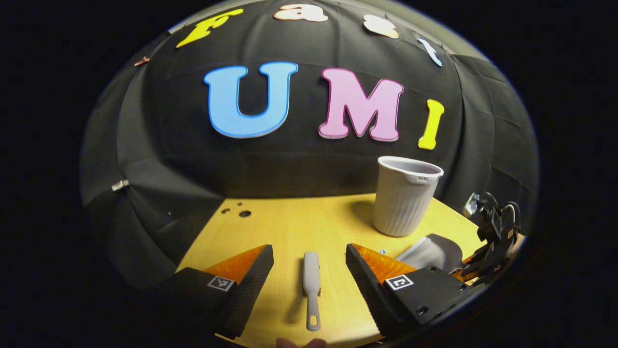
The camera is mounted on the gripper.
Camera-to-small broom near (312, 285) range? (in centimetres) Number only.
24.2
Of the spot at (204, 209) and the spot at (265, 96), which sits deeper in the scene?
spot at (204, 209)
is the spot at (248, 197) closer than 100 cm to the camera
yep
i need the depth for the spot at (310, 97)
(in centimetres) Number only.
43.8
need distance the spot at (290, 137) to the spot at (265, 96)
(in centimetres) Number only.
17.5
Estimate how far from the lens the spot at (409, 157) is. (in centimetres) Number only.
56.4
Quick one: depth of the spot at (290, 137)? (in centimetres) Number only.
49.6
